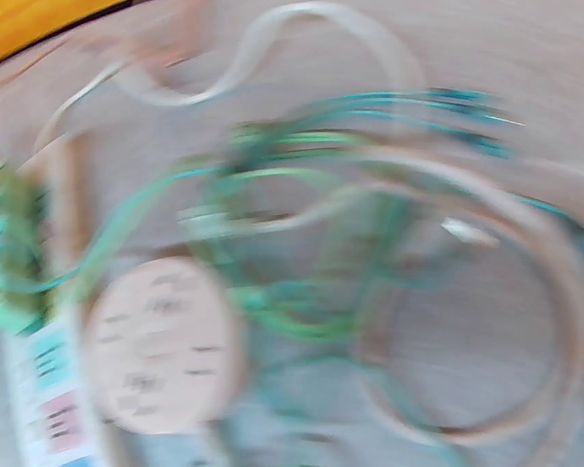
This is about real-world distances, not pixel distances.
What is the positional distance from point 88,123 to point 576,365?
16.41 inches

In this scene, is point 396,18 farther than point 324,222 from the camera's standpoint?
Yes

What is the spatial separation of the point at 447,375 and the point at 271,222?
0.136 metres

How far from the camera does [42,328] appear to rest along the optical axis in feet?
0.894

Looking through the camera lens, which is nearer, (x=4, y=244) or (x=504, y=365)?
(x=504, y=365)

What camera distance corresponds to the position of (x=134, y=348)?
245 millimetres

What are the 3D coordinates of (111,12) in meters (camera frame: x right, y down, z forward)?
(-0.221, -0.278, 0.481)

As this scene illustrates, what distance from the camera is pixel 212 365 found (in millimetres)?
230

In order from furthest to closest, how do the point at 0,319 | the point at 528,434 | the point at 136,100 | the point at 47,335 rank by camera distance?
the point at 136,100 > the point at 47,335 > the point at 0,319 > the point at 528,434

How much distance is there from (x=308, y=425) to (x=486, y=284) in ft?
0.403

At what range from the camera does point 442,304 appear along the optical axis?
236 mm

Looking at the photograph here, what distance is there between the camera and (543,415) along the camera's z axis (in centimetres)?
19.7

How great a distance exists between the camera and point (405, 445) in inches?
8.33

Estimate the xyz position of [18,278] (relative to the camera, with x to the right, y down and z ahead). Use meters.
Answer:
(-0.184, 0.025, 0.266)

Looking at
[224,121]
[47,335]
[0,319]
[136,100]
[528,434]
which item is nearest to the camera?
[528,434]

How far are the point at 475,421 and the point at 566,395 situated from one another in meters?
0.053

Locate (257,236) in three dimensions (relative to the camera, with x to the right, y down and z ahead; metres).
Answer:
(-0.021, 0.002, 0.282)

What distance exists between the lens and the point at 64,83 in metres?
0.424

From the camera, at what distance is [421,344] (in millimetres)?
231

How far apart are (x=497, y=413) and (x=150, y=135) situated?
0.309 metres

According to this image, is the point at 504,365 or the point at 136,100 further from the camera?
the point at 136,100

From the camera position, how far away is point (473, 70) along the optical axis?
0.960 ft
